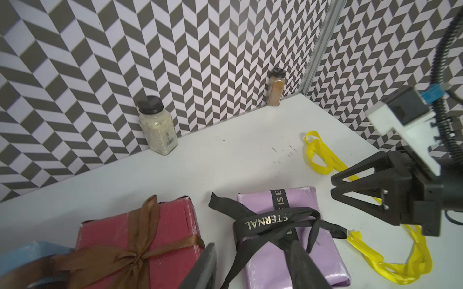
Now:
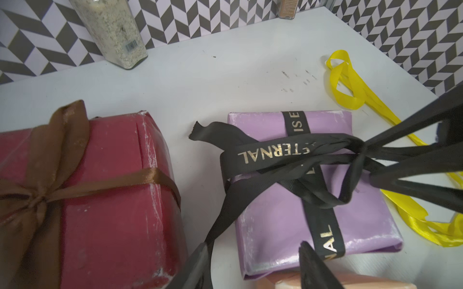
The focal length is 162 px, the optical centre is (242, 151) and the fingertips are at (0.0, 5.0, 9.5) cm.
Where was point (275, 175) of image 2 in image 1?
[267, 237]
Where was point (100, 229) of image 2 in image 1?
[169, 275]
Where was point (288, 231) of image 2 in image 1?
[276, 273]
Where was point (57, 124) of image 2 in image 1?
[145, 211]
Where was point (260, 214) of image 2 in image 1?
[259, 262]
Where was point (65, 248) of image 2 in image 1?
[151, 287]
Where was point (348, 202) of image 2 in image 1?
[309, 252]
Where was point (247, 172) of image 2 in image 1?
[250, 235]
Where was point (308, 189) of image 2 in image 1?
[287, 245]
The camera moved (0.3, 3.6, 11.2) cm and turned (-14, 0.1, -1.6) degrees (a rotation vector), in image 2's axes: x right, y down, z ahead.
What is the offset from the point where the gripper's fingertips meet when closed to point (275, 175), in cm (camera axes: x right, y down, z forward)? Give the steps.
In image 1: (267, 237)
Lens distortion: small, but non-square pixels can throw off triangulation
Depth by eye ≈ 13.5 cm
Right of the camera = (x - centre x) * depth / focal length = (275 - 242) * 13.5 / 162 = 2.8 cm
Down from the camera = (y - centre y) * depth / focal length = (175 - 151) * 13.5 / 162 = 2.0 cm
Offset = (right, down, depth) - fingertips = (2.8, 2.0, 13.5) - (0.0, 5.0, 9.5) = (2.8, -3.0, 4.0) cm
Between the fingers? no
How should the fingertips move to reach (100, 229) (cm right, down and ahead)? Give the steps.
In image 1: (169, 275)
Lens distortion: small
Without the rotation = (169, 275) rotated by (14, -0.1, 1.6) degrees = (176, 220)
Shift in x = 176 - 100 = 76 px
Pixels from centre = 176 - 242 = -66 px
Depth = (focal length * move right - pixels from centre * move ahead) / shift = (162 * 0.3 - (-66) * 11.2) / 76 = (48.6 - (-739.2)) / 76 = 787.8 / 76 = 10.4 cm
Right of the camera ≈ -9.2 cm
Down from the camera ≈ 4.7 cm
Offset = (right, down, depth) - fingertips = (-9.2, 4.7, 10.4) - (0.0, 5.0, 9.5) = (-9.2, -0.3, 0.9) cm
Between the fingers? no
